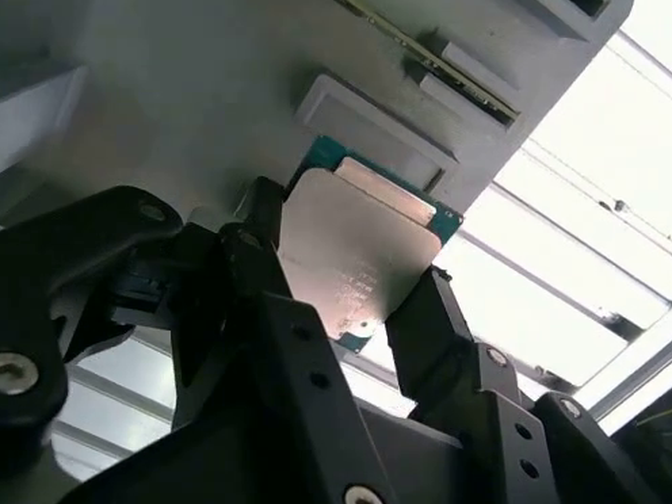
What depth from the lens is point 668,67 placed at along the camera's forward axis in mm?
190

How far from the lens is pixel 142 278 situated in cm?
10.0

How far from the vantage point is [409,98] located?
0.19 m

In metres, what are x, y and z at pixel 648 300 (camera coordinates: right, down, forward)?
(0.134, 0.021, 0.234)

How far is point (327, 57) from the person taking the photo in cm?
17.9

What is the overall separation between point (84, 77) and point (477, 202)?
5.88 inches

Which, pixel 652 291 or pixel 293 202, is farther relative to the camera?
pixel 652 291

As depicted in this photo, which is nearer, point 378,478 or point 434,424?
point 378,478

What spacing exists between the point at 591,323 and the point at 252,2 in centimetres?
18.9

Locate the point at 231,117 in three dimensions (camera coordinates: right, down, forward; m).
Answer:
(-0.037, -0.047, 0.188)

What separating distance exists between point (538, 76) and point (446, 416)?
127 millimetres

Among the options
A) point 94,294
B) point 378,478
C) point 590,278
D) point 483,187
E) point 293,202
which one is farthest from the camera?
point 590,278

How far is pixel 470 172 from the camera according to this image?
0.20m

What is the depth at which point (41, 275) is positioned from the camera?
7.6cm

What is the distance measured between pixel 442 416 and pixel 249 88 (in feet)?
0.41

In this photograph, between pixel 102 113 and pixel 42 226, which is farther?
pixel 102 113

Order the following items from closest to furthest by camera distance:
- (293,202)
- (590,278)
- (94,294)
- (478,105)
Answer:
(94,294) → (293,202) → (478,105) → (590,278)

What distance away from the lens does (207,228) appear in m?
0.12

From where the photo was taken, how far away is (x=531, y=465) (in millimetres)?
85

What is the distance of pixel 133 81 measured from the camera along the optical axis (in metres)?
0.18

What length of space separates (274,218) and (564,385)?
192 mm

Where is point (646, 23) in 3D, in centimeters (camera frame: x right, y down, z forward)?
(10.2, -7.5, 18.4)

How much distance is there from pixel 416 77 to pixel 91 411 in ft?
0.71
